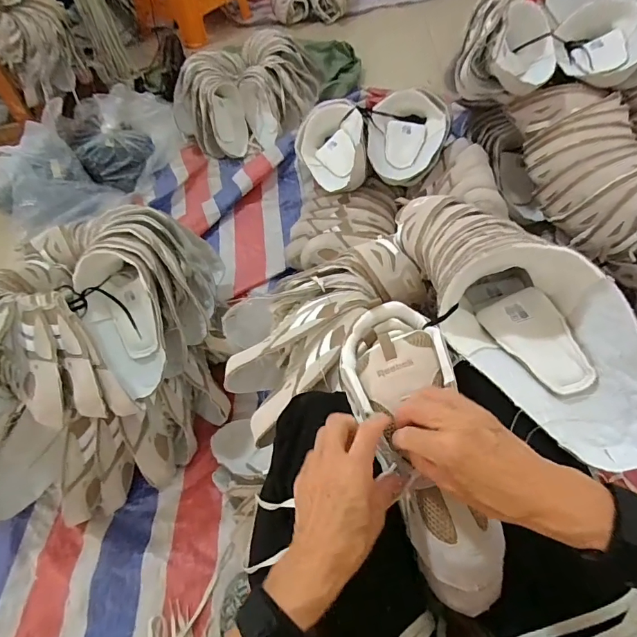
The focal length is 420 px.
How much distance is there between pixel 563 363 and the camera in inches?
17.91

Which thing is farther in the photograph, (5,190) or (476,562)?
(5,190)

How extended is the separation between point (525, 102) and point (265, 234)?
628 millimetres

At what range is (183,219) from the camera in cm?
109.5

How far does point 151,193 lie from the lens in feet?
3.872

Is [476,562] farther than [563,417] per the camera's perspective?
No

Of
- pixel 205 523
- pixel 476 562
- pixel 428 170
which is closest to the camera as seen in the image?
pixel 476 562

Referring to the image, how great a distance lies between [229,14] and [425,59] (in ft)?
2.686

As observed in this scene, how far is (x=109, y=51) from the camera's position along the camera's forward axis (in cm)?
146.0

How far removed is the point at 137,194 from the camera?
116.1 centimetres

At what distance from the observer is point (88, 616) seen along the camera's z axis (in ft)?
2.064

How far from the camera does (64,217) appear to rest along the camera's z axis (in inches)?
42.71

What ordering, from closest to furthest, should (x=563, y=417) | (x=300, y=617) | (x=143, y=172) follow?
(x=300, y=617) < (x=563, y=417) < (x=143, y=172)

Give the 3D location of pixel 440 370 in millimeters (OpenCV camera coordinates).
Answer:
(112, 48, 387)

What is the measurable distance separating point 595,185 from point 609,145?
8.9 cm

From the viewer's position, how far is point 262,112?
126.3 cm

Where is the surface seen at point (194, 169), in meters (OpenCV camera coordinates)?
(-0.367, -0.443, 1.244)

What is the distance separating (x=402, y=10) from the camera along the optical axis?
162.3cm

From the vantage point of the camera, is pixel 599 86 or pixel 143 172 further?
pixel 143 172

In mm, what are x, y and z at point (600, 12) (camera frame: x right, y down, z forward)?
(549, -597, 815)

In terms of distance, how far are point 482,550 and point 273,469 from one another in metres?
0.217

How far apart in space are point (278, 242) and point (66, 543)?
2.416 feet

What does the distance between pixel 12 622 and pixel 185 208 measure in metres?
0.907
